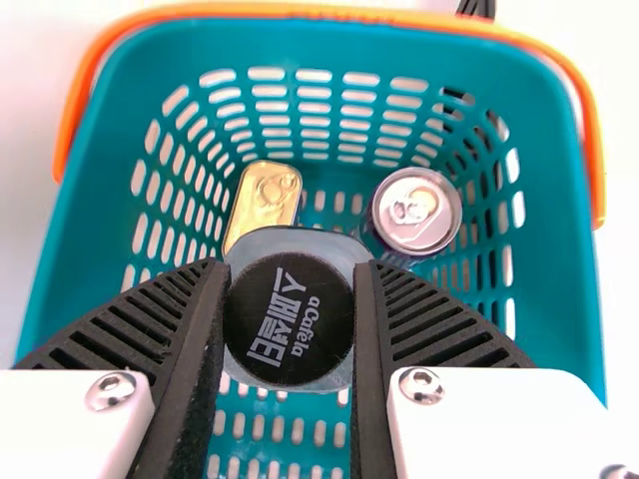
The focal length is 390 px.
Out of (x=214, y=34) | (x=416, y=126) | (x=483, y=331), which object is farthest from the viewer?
(x=416, y=126)

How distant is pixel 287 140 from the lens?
354 mm

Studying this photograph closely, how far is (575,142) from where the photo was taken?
7.66 inches

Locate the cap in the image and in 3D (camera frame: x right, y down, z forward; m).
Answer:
(290, 318), at (-0.008, 0.024, 0.111)

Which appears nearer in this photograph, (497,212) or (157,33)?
(157,33)

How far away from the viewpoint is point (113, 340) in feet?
0.27

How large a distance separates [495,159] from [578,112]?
2.52 inches

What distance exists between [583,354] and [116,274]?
24.4 cm

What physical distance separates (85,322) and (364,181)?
33.5 centimetres

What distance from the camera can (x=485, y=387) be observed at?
0.07 metres

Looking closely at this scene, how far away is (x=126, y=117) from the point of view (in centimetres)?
22.7

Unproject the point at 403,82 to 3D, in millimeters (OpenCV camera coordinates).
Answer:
(60, -107, 275)

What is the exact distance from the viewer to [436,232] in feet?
0.77

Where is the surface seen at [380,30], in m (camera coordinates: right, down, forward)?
(0.038, -0.125, 0.239)

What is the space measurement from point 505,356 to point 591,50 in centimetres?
38.2

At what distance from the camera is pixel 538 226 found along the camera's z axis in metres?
0.21

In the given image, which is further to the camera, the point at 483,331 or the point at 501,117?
the point at 501,117

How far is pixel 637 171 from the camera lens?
329 mm
